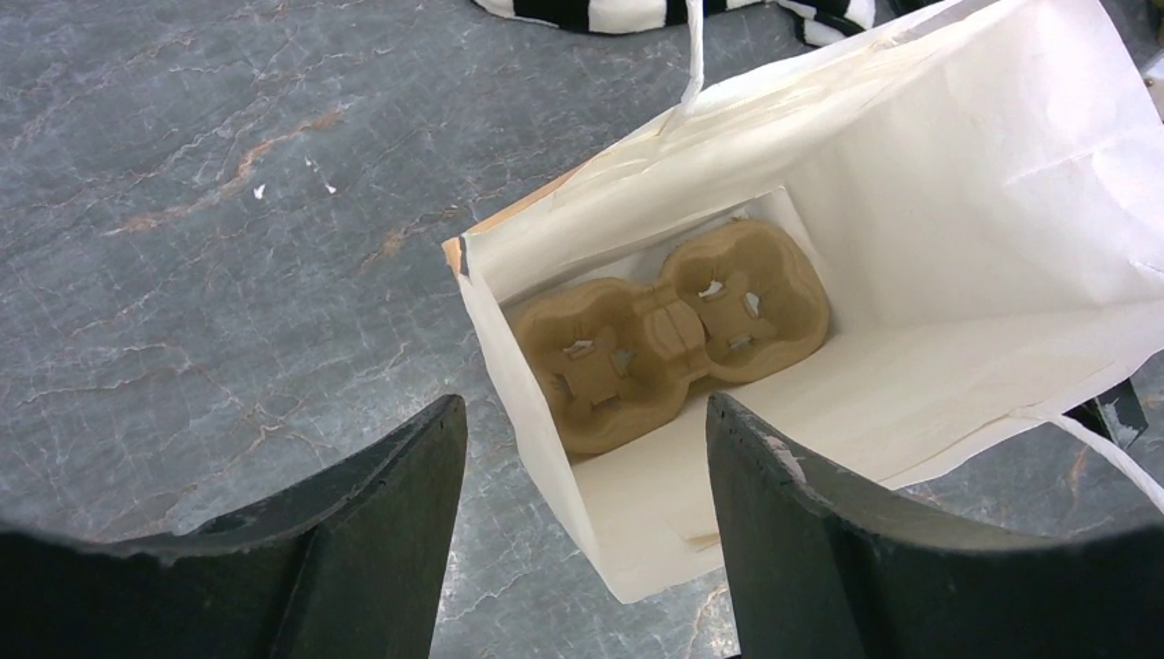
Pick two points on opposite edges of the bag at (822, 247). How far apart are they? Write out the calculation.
Actual size ≈ 13.0 cm
Edge pixels: (750, 72), (919, 479)
Apparent size = √((919 − 750)² + (479 − 72)²) = 441 px
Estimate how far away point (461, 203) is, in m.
0.426
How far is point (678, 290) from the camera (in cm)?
41.0
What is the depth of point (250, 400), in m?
0.396
